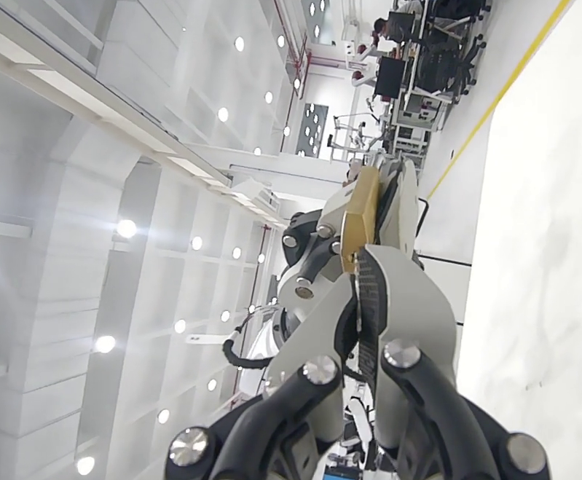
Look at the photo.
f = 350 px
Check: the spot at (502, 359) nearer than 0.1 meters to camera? no
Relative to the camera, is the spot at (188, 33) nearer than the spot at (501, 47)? no
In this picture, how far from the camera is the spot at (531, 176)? 0.34 meters
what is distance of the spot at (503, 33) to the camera 2.87 meters
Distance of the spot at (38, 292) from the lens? 3.47 meters
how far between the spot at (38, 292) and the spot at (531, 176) 4.13 meters
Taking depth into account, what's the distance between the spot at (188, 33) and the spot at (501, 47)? 3.75 meters
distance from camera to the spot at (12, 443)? 3.32 meters
